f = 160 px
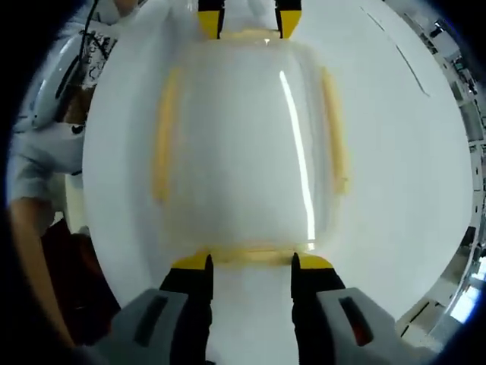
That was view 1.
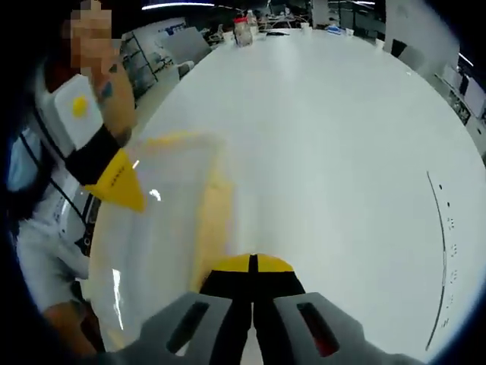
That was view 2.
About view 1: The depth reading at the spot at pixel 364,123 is 0.121 meters.
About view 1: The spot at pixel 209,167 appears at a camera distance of 0.119 meters.
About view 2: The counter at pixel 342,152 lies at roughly 0.184 meters from the camera.
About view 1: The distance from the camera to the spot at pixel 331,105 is 0.120 meters.
